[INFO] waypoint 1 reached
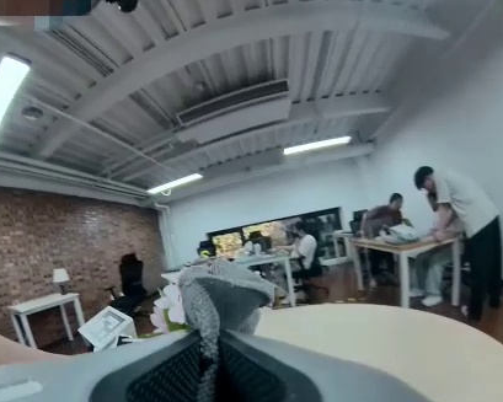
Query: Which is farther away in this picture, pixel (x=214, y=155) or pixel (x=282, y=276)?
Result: That would be pixel (x=214, y=155).
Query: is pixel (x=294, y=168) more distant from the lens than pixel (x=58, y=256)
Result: yes
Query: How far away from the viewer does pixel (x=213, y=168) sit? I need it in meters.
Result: That's 4.57 meters.
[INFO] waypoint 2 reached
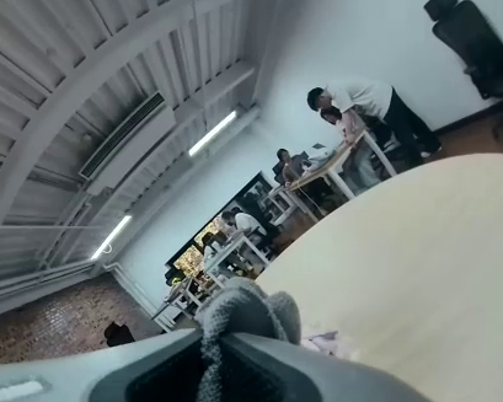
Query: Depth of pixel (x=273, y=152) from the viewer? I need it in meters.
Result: Estimated at 5.15 meters.
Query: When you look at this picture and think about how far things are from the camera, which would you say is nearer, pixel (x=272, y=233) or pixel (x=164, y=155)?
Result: Pixel (x=272, y=233) is closer to the camera.
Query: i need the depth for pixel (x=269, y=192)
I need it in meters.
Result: Pixel (x=269, y=192) sits about 5.08 meters away.
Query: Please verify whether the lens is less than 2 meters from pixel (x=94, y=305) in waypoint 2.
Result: no
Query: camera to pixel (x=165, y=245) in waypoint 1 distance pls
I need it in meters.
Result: About 4.67 meters from the camera.
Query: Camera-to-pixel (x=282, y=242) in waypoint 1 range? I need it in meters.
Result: I'd say 4.60 meters.
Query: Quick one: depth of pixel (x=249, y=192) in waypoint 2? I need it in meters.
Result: Estimated at 4.94 meters.
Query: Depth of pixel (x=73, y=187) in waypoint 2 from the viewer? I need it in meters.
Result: The depth is 1.95 meters.
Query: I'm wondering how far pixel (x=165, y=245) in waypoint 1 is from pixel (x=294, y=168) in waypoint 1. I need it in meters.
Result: They're about 3.97 meters apart.
